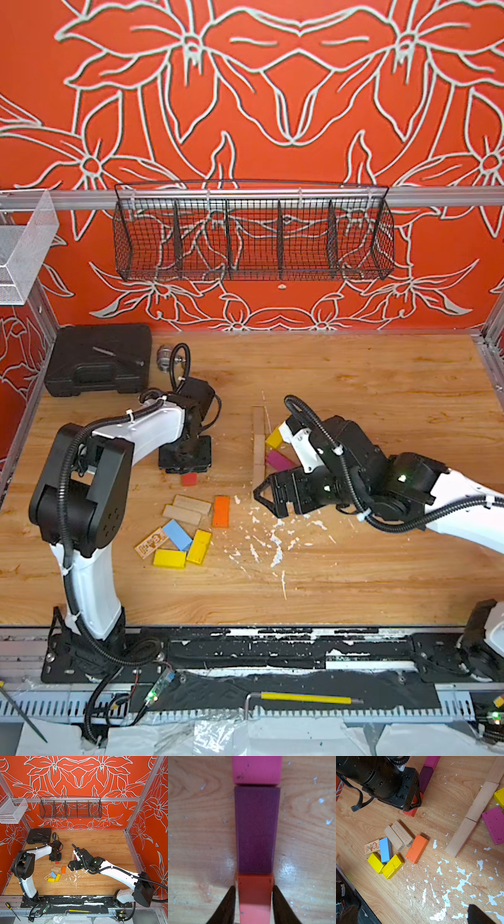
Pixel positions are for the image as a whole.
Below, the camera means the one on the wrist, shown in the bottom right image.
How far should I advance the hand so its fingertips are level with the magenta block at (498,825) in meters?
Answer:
About 0.139 metres along the axis.
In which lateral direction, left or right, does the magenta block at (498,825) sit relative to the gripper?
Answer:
Hmm, right.
